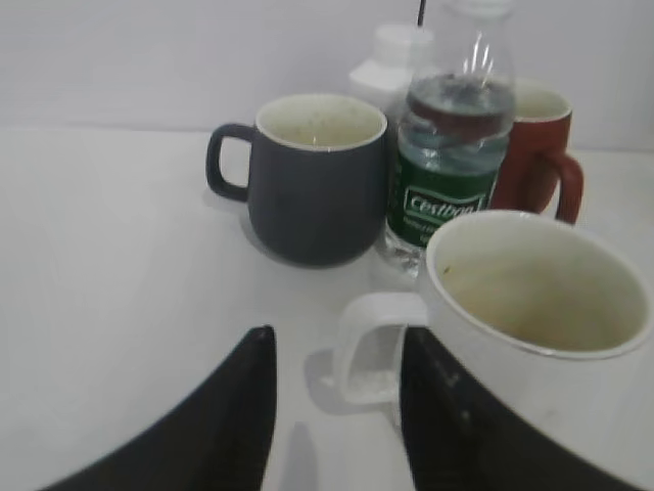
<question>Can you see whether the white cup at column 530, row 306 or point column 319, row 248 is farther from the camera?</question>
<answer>Point column 319, row 248.</answer>
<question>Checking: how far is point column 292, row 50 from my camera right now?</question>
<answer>425 mm.</answer>
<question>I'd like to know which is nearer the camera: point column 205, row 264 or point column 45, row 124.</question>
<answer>Point column 205, row 264.</answer>
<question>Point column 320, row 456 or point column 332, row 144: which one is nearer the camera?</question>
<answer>Point column 320, row 456.</answer>
